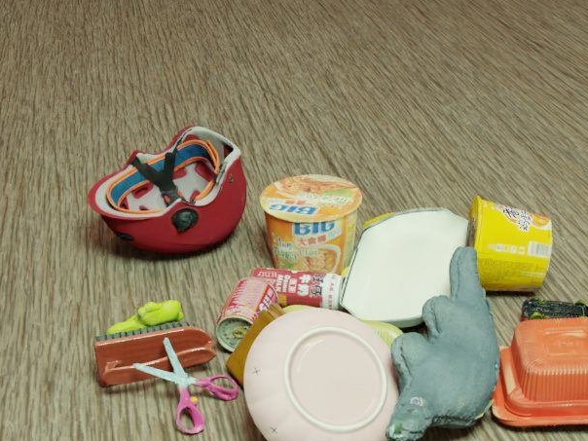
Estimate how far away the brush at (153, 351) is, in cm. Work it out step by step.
Edge pixels: (96, 364), (213, 340)
Actual span across the line of sight: about 14.9 cm
Span in the image = sqrt((213 - 96)^2 + (364 - 340)^2) = 119 px
Focal length: about 890 px
Depth = focal length * actual span / span in the image = 890 * 14.9 / 119 = 111.4 cm
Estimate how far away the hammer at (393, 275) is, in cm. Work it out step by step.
Edge pixels: (401, 212), (401, 328)
Actual span across the line of sight: about 17.2 cm
Span in the image = 328 - 212 = 116 px
Depth = focal length * actual span / span in the image = 890 * 17.2 / 116 = 132.0 cm
